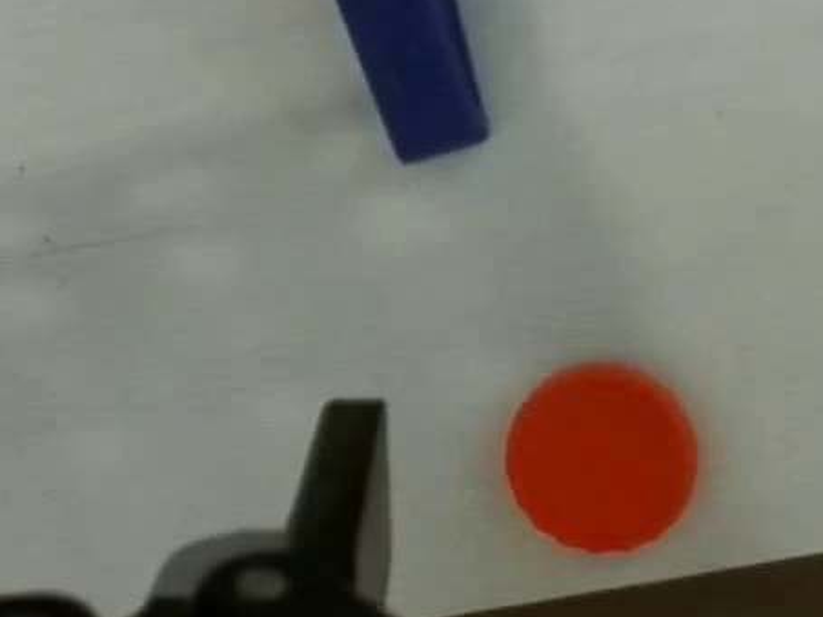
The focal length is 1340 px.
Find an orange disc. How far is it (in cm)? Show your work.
Location: (603, 437)
Opposite edges: (507, 458), (696, 458)
Span in pixels = 696 - 507 = 189 px
Physical span: about 3.1 cm
Distance = focal length * physical span / span in pixels = 1340 * 3.1 / 189 = 22.0 cm
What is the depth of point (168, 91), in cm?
22.9
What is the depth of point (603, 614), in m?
0.29
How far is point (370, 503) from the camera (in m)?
0.14
